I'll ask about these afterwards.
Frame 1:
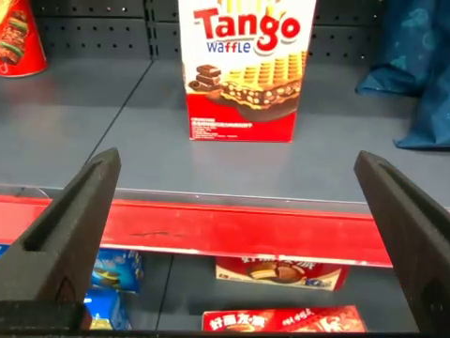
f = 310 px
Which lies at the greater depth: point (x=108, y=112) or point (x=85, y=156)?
Point (x=108, y=112)
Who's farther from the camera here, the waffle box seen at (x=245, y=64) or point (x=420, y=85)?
Point (x=420, y=85)
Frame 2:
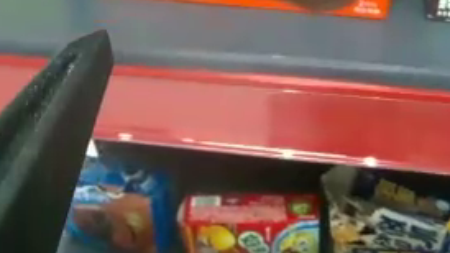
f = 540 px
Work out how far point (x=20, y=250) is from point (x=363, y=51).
Roughly 0.218m
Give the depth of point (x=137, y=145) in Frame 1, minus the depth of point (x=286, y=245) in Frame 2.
-0.325m
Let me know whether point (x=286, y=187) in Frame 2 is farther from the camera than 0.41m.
Yes
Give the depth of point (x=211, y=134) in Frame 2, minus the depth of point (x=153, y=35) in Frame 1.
-0.182m
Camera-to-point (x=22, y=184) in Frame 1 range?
Roughly 0.250m
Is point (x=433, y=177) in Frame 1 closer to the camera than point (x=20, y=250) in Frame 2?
No
